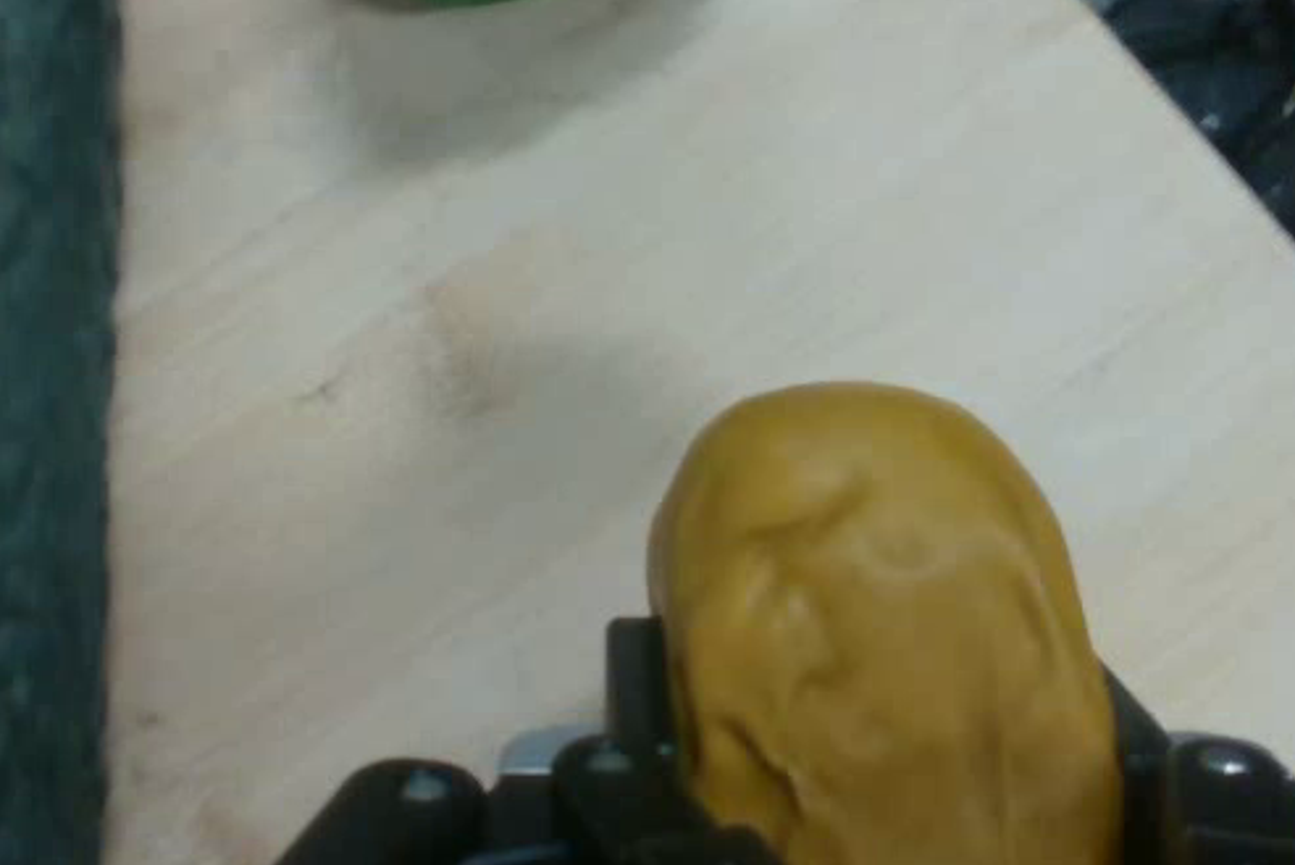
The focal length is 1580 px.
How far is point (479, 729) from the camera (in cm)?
24.5
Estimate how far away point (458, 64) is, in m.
0.28
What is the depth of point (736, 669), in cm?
14.8
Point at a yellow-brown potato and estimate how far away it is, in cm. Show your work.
Pixel: (889, 663)
Edge pixels: (675, 717), (1088, 639)
Span in pixels = sqrt((1088 - 675)^2 + (717 - 639)^2) = 420 px
True span ≈ 4.0 cm
Distance from the camera = focal length * true span / span in pixels = 1580 * 4.0 / 420 = 15.0 cm
